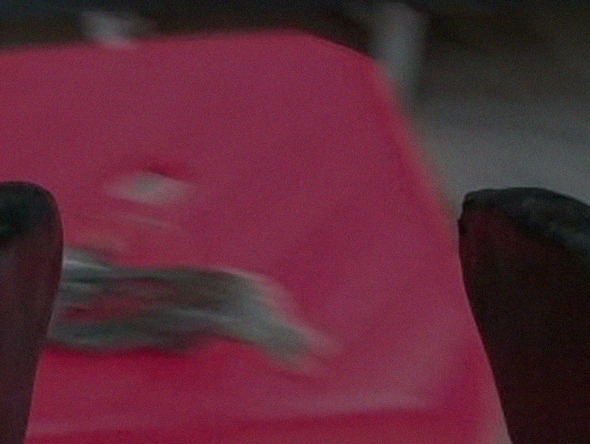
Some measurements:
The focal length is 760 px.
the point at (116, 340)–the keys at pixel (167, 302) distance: 2.4 centimetres.
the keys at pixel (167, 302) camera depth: 28.7 centimetres.
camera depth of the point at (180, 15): 89.5 centimetres.
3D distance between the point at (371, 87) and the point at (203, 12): 52.9 centimetres.
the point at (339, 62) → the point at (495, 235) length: 35.3 centimetres.
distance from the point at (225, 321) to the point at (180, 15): 68.4 centimetres.
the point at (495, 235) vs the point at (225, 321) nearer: The point at (495, 235).
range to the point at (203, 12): 89.5 centimetres.
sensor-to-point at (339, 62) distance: 43.6 centimetres.
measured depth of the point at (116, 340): 27.5 centimetres.
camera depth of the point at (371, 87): 41.9 centimetres.
